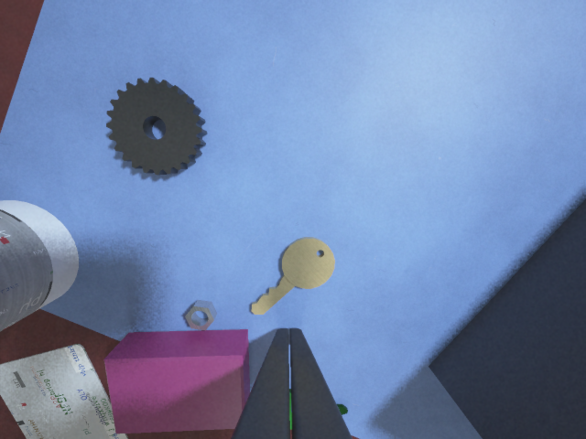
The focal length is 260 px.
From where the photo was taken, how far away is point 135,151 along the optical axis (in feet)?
0.37

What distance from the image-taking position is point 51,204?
123 mm

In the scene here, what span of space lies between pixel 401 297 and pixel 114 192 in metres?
0.16

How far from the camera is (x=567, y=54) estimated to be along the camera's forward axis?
121 mm

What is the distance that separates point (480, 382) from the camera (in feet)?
0.41

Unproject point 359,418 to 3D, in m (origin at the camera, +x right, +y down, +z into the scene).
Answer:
(0.041, 0.122, 0.156)

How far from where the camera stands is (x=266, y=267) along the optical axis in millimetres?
135

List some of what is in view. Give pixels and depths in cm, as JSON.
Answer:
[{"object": "key", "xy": [299, 271], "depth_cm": 13.2}, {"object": "card", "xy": [58, 396], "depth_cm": 14.5}, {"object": "gear", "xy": [142, 119], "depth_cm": 11.0}, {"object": "nut", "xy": [198, 320], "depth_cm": 13.6}, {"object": "block", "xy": [179, 380], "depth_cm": 12.0}]

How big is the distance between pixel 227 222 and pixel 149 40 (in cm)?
8.7

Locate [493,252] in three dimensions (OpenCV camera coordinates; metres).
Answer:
(0.109, 0.018, 0.139)

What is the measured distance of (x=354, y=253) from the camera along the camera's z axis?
0.14 meters

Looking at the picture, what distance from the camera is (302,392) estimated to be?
0.312 feet

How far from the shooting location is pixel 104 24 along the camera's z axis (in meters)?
0.11
